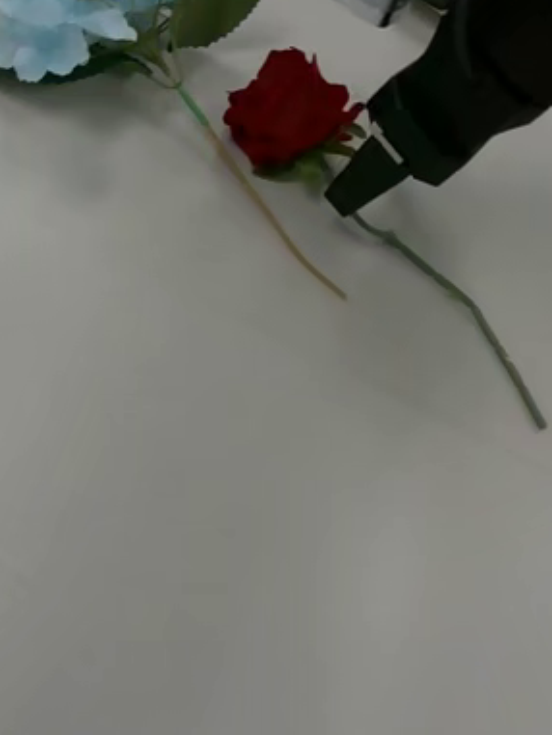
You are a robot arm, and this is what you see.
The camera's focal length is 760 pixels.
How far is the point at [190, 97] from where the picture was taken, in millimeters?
502mm
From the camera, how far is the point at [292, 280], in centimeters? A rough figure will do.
47cm
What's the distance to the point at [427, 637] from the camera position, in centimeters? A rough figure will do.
39cm
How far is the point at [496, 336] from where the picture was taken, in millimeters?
515mm
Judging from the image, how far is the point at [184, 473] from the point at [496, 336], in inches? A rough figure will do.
10in
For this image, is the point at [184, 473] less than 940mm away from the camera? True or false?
true
